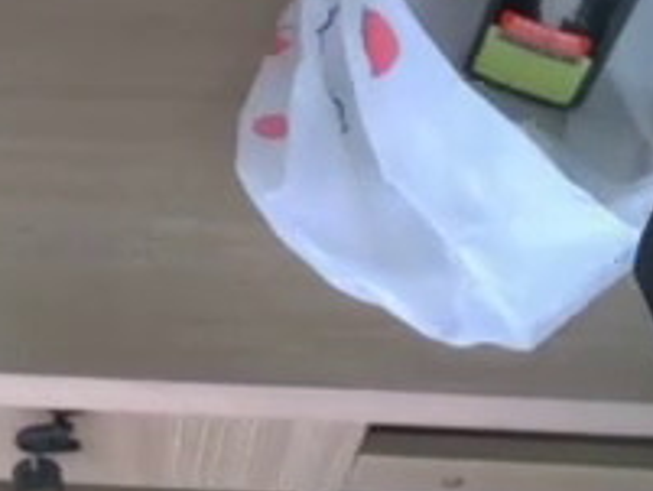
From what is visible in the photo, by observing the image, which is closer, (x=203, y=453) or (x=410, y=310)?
(x=410, y=310)

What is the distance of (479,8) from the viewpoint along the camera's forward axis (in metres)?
0.611

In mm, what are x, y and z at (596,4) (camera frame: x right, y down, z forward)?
(116, -107, 528)

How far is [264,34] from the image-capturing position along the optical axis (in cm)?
58.5

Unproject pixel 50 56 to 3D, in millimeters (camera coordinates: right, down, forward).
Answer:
(-143, -96, 549)

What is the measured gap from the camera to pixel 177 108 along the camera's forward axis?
1.780 feet

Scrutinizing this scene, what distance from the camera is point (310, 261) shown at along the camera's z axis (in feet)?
1.502

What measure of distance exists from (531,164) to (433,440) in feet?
0.639

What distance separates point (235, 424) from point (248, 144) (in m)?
0.133

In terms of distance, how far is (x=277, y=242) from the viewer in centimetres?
50.1

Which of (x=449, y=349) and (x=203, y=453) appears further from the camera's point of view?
(x=203, y=453)

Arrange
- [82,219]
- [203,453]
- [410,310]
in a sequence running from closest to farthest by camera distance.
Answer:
[410,310] < [82,219] < [203,453]

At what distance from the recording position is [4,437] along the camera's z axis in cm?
49.2

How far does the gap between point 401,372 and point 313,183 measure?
0.087m

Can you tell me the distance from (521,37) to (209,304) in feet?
0.671

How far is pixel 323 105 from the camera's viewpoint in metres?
0.486

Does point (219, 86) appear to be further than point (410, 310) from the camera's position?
Yes

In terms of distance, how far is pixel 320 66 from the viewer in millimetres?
495

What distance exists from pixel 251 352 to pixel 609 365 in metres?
0.152

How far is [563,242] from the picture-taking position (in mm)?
435

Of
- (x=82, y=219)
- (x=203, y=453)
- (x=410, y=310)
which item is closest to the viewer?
(x=410, y=310)

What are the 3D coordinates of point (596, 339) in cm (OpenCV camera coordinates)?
(11.2, 4.2, 50.1)

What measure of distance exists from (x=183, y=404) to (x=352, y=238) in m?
0.099
